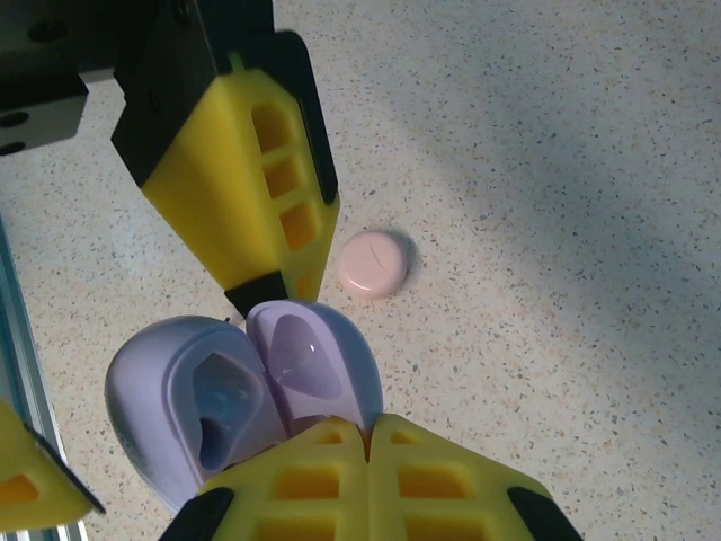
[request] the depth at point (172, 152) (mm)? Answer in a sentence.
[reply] Point (172, 152) has a depth from the camera of 105 mm.
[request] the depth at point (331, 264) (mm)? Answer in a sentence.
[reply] Point (331, 264) is at a depth of 329 mm.
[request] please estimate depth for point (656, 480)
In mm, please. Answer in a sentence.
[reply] The distance between the camera and point (656, 480) comes out to 252 mm.
